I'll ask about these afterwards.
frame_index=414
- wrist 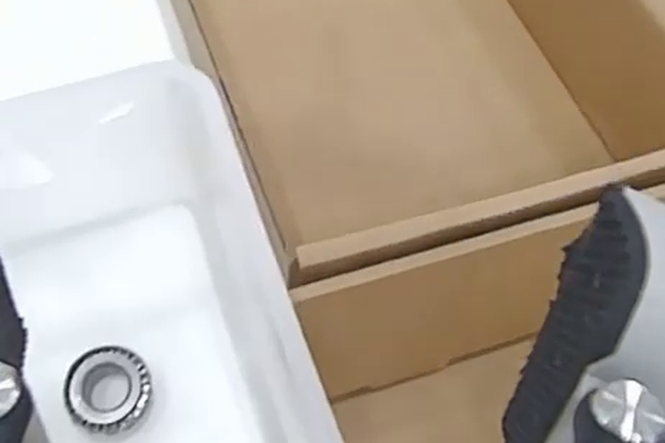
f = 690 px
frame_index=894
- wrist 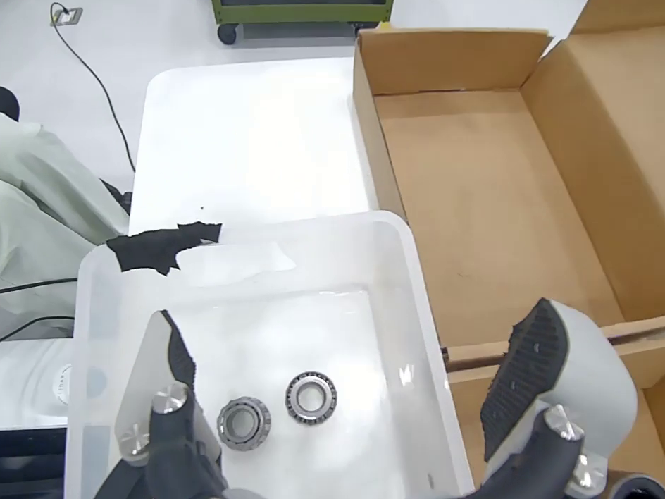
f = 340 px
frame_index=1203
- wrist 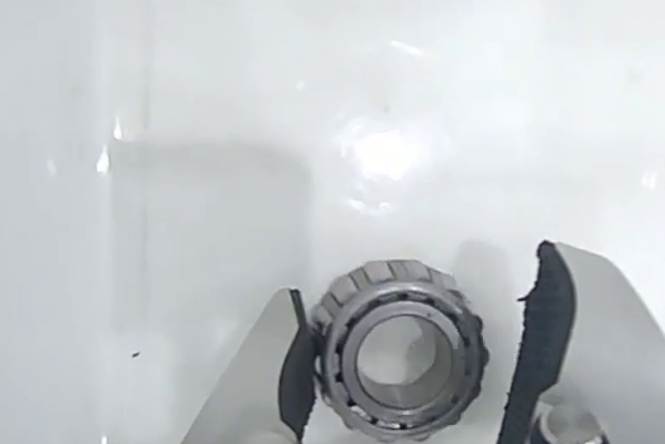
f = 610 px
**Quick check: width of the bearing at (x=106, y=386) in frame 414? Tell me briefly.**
Edge to edge, the bearing at (x=106, y=386) in frame 414 spans 1.5 inches.

